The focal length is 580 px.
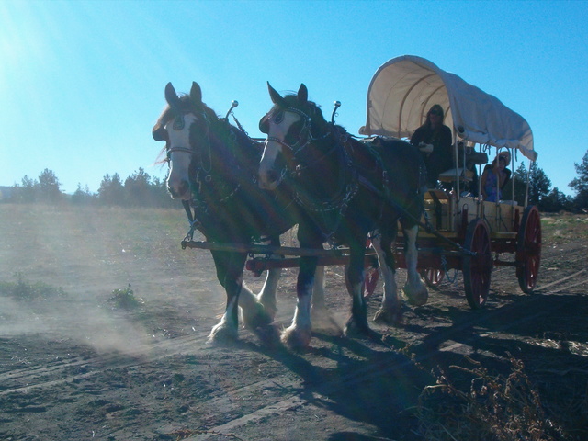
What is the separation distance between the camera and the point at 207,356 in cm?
509

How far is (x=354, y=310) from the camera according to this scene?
19.0 ft

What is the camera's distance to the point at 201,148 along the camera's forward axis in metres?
5.40

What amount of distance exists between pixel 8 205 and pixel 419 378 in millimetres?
31723

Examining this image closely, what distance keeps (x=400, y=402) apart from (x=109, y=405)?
190cm

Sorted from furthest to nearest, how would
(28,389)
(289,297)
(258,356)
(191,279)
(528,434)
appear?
1. (191,279)
2. (289,297)
3. (258,356)
4. (28,389)
5. (528,434)

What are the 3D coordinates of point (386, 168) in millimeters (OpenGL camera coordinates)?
(1011, 568, -6395)

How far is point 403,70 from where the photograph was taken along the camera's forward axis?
860 centimetres

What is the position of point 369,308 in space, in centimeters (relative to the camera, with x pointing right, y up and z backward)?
(100, -116, -772)

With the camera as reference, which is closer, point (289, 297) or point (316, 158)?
point (316, 158)

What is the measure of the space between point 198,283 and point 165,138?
208 inches

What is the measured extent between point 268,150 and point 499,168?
5.32 metres

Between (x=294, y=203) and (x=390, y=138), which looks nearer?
(x=294, y=203)

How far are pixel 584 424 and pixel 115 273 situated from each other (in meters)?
9.79

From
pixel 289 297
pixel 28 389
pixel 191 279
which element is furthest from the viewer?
pixel 191 279

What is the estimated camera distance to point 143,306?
26.1 feet

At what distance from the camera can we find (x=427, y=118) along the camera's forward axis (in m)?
8.38

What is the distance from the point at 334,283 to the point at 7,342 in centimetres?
602

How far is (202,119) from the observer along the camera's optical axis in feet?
17.9

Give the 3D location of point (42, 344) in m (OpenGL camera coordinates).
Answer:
(-2.39, -1.17, -5.55)

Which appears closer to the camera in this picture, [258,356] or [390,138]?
[258,356]

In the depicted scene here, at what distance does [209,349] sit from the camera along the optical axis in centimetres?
538

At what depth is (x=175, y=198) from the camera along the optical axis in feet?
16.5
